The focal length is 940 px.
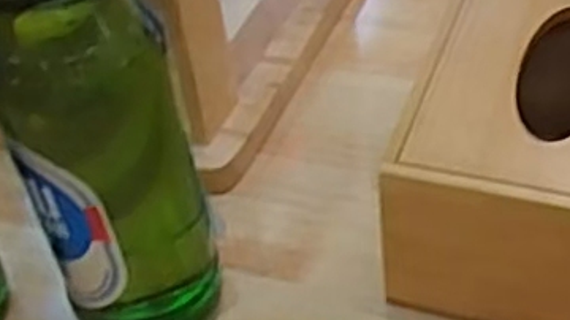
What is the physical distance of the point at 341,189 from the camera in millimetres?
486

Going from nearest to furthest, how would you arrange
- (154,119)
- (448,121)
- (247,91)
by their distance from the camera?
1. (154,119)
2. (448,121)
3. (247,91)

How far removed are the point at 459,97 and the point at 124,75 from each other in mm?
152

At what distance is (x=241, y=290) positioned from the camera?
447 millimetres

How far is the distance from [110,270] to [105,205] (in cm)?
3.8

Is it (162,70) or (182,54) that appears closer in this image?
(162,70)

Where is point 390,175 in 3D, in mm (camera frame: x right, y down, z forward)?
(42, 6, 375)

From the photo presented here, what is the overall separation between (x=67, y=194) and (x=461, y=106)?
6.46 inches

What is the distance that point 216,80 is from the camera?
0.477 metres

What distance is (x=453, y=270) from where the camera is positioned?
1.315 ft

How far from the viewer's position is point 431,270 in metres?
0.404

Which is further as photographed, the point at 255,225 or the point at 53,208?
the point at 255,225

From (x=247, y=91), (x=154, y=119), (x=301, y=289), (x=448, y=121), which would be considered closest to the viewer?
(x=154, y=119)

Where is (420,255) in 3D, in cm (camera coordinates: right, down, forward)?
(5.7, 4.1, 39.9)

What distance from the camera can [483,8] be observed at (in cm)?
44.3

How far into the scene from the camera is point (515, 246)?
382 millimetres

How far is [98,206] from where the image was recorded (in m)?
0.351

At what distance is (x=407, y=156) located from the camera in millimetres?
376

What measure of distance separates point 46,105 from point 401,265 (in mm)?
170

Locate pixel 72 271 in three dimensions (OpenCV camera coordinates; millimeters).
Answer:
(-86, 45, 389)

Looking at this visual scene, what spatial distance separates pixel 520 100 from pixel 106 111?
0.175m

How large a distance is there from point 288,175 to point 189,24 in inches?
4.06
